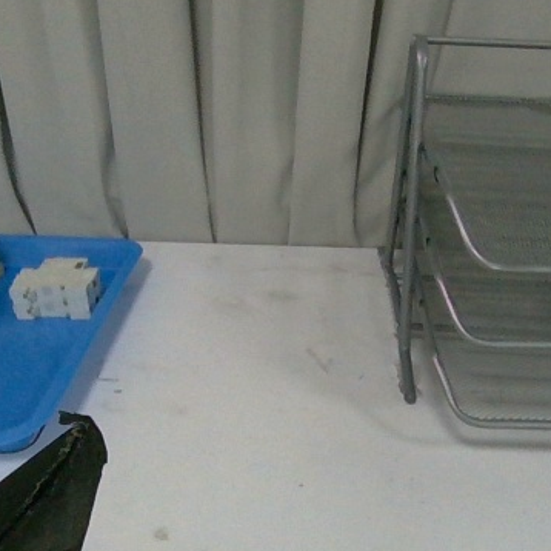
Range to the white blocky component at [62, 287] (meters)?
0.583 m
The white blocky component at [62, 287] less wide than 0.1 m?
Yes
